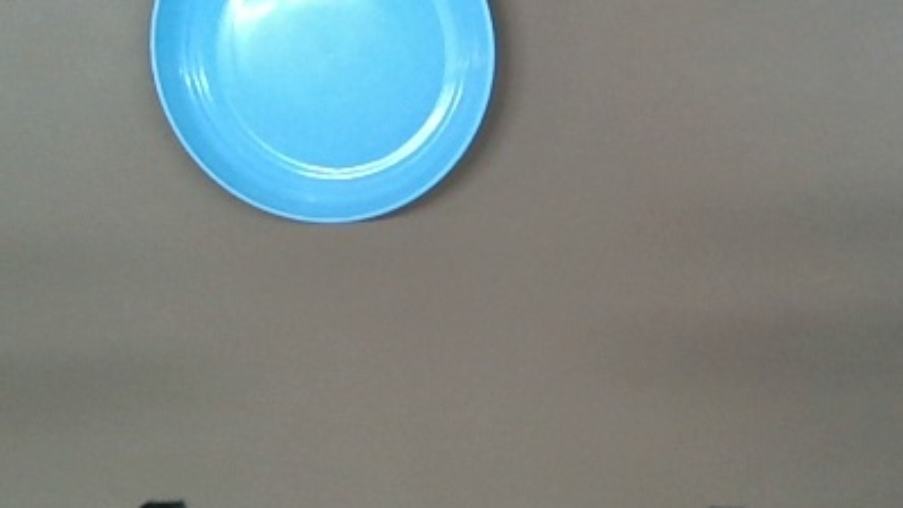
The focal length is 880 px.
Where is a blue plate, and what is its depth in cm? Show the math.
Location: (323, 26)
Opposite edges: (153, 47), (493, 47)
Span in pixels = 493 - 153 = 340 px
True span ≈ 19.9 cm
Depth = focal length * true span / span in pixels = 880 * 19.9 / 340 = 51.5 cm
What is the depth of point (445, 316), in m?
0.561
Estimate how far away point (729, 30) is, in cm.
52.7
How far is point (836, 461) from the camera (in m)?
0.576
